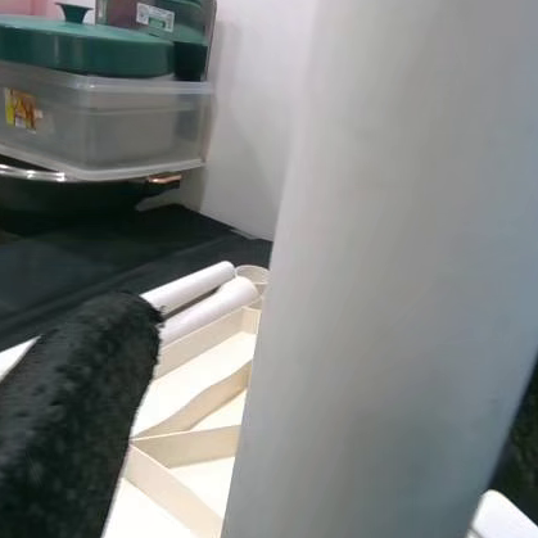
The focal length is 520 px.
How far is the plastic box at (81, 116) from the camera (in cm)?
68.5
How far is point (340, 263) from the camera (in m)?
0.06
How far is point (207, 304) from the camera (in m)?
0.53
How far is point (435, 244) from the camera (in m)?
0.06
